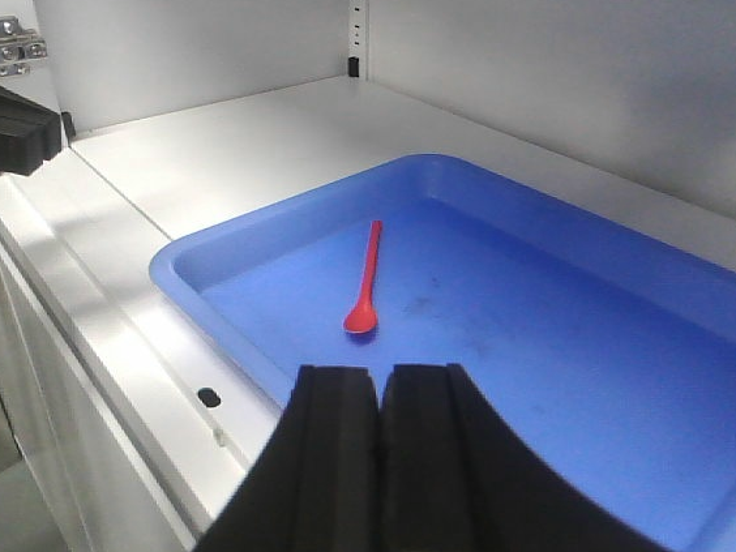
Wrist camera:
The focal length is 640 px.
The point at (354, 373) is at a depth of 0.11 m.
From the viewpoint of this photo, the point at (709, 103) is 0.49 m away.
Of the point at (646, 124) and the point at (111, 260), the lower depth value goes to the point at (111, 260).
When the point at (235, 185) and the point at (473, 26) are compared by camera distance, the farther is the point at (473, 26).
